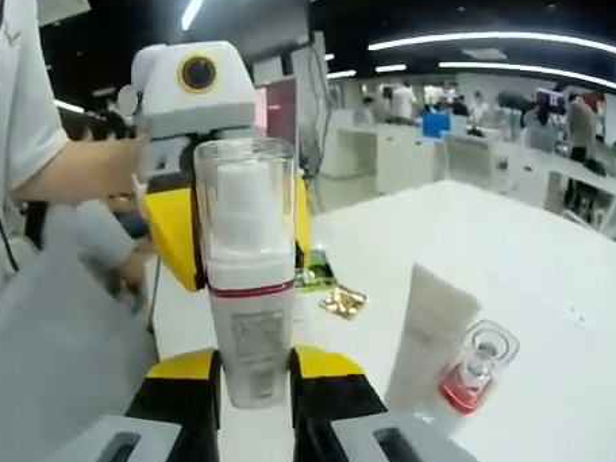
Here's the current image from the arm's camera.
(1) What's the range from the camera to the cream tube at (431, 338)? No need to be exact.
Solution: About 18 centimeters
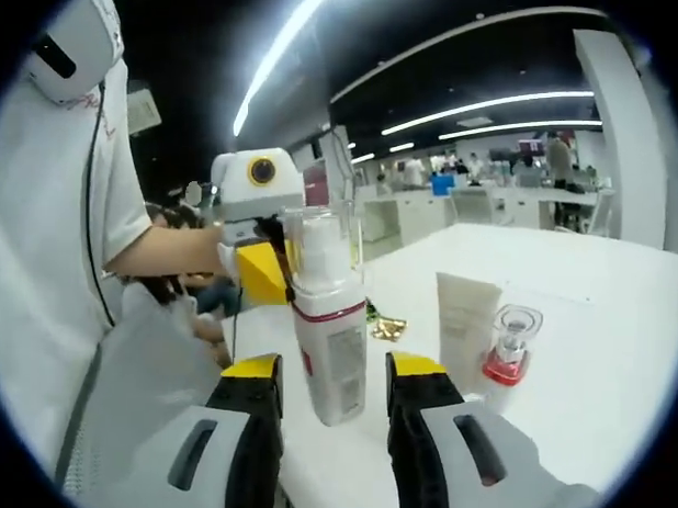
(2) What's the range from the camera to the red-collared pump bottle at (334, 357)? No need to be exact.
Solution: About 10 centimeters
